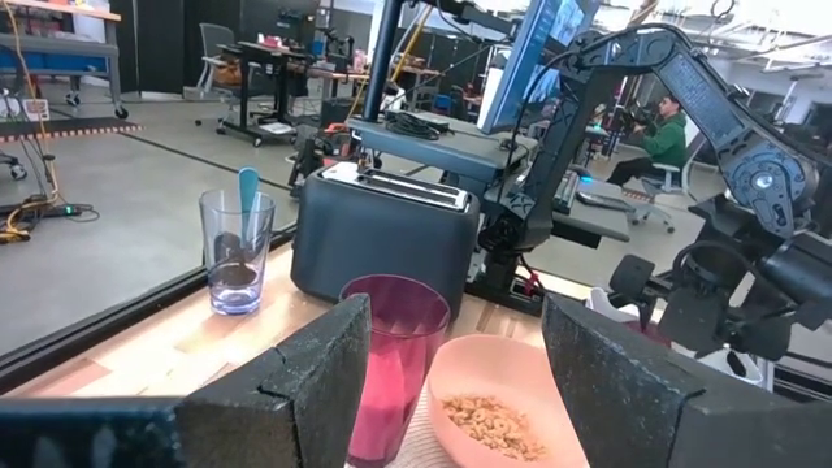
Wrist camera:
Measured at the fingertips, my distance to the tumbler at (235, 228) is 44.6 centimeters.
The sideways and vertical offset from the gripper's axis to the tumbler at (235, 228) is 22.7 centimeters to the left and 10.2 centimeters down.
